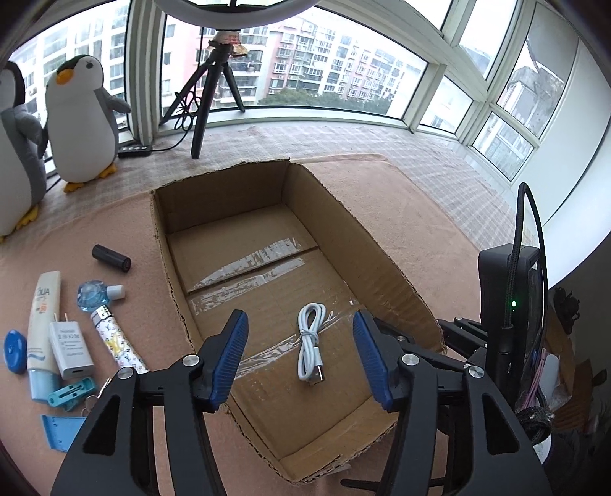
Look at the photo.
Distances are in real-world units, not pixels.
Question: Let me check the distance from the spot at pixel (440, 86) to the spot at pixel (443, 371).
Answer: I'd say 113.0 centimeters.

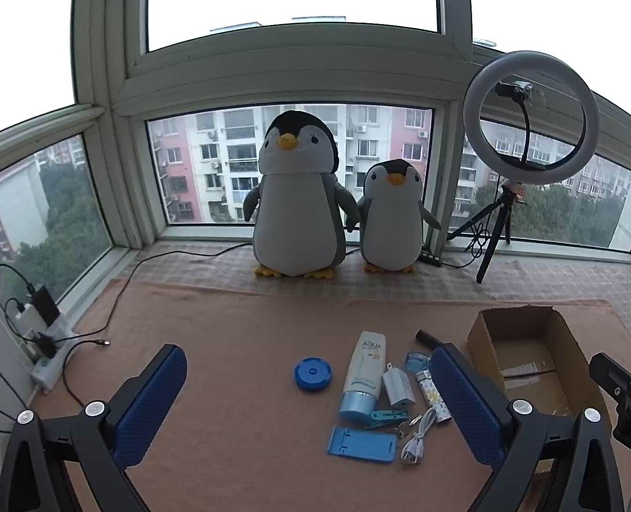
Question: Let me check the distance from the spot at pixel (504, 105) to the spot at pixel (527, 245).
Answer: I'd say 37.9 centimeters.

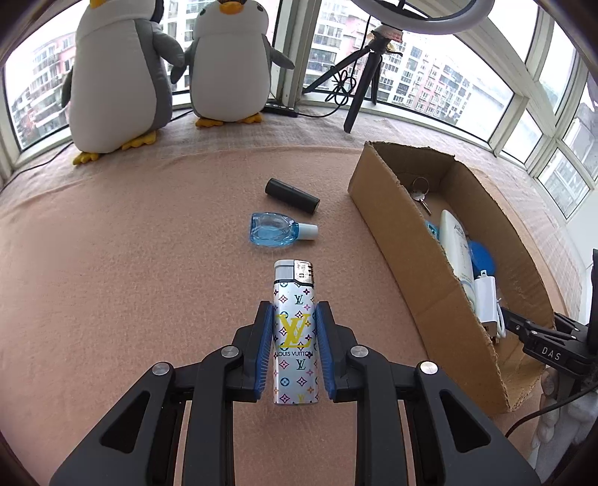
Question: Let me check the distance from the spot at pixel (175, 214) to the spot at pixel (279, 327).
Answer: I'd say 14.6 centimeters.

